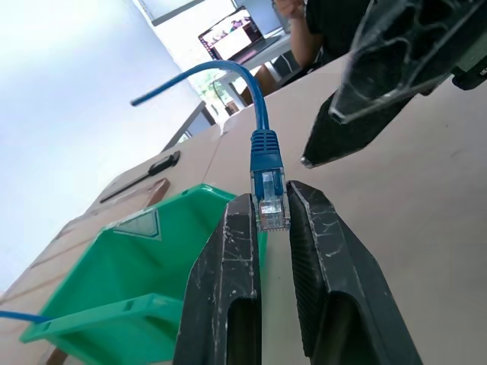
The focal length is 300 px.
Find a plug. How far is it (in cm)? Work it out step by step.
Location: (269, 197)
Edges: (251, 182), (284, 177)
Size in pixels = sqrt((284 - 251)**2 + (182 - 177)**2) = 33 px
Real size ~ 1.0 cm
Distance from the camera = focal length * real size / size in pixels = 300 * 1.0 / 33 = 9.1 cm
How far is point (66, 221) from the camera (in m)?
0.85
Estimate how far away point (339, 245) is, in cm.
6.5
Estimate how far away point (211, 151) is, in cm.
56.0
